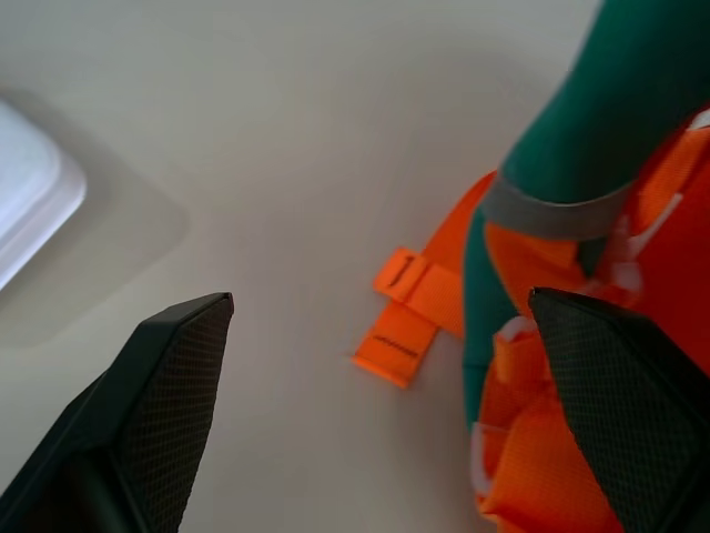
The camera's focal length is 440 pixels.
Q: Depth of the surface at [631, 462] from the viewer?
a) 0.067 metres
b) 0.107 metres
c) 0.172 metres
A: a) 0.067 metres
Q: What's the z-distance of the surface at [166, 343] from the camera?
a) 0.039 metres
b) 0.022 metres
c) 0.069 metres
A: c) 0.069 metres
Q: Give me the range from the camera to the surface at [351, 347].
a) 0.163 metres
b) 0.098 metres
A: a) 0.163 metres
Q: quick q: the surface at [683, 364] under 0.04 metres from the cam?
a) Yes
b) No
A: b) No
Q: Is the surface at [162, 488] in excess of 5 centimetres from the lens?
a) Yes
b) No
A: a) Yes
